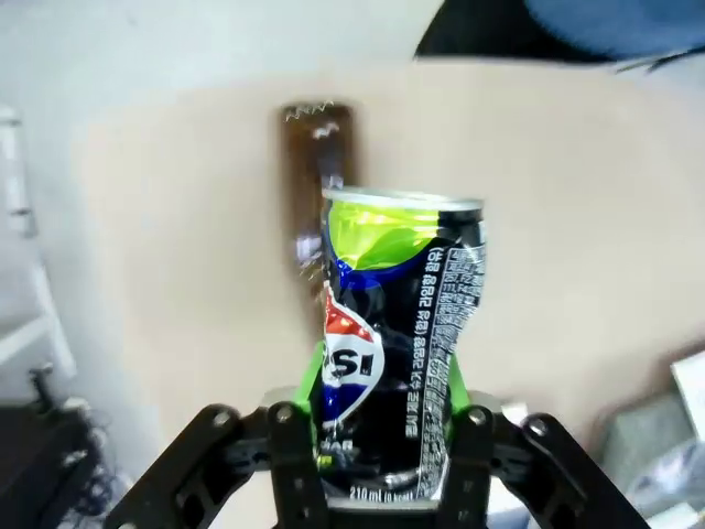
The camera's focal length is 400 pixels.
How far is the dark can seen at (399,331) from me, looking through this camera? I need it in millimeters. 110 mm
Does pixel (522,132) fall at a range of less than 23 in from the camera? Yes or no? yes
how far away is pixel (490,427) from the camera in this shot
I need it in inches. 4.0 in
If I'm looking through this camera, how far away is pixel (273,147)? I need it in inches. 10.5 in
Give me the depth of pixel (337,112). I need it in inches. 9.3 in
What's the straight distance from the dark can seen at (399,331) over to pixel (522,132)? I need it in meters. 0.248 m
